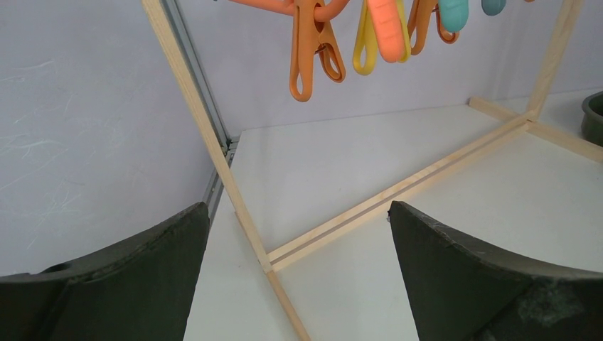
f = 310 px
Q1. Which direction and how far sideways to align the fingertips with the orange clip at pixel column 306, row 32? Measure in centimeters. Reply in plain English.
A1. I need to move sideways to line up with the orange clip at pixel column 306, row 32, and the move is 0.4 cm to the right.

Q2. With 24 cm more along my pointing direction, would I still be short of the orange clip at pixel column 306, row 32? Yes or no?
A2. No

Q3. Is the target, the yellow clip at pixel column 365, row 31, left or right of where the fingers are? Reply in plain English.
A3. To bring the tool in line with the yellow clip at pixel column 365, row 31, nudge it right.

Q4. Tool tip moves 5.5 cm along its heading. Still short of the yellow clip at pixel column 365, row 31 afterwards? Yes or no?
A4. Yes

